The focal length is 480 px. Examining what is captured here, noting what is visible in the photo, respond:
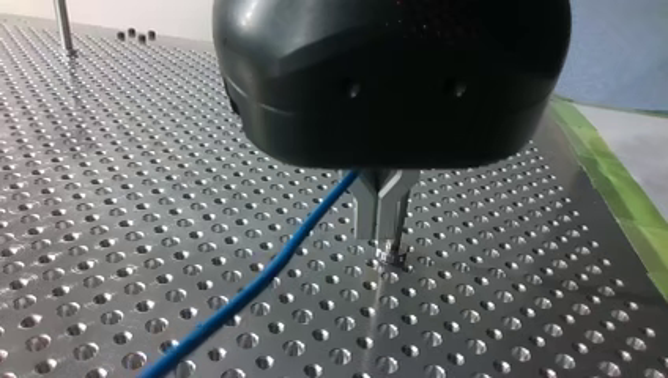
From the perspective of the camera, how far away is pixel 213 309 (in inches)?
8.64

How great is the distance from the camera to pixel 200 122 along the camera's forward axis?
0.417 m

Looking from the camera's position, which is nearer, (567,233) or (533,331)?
(533,331)

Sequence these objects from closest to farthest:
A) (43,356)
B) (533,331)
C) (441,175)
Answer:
(43,356), (533,331), (441,175)

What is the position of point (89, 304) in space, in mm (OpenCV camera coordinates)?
(-111, 45, 213)

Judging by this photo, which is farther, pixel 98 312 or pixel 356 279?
pixel 356 279

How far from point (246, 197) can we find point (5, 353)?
15.7 centimetres

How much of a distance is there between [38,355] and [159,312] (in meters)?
0.047

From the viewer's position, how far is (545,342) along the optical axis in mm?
226

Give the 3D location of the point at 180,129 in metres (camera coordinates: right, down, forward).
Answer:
(-0.132, -0.061, 0.398)

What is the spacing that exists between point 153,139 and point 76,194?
0.095m

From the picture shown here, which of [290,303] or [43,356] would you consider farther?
[290,303]

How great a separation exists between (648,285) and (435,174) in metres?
0.159

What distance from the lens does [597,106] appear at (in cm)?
65.6

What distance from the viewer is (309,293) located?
241mm

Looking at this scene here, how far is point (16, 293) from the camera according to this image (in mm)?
214

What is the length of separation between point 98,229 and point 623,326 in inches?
11.09

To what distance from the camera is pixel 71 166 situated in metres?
0.323

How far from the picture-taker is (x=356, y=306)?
0.233 m

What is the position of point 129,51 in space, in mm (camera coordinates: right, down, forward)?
(-259, -189, 594)

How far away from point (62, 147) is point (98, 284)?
0.536 feet

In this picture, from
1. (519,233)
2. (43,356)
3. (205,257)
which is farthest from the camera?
(519,233)

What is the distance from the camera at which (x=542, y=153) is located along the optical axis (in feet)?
1.458
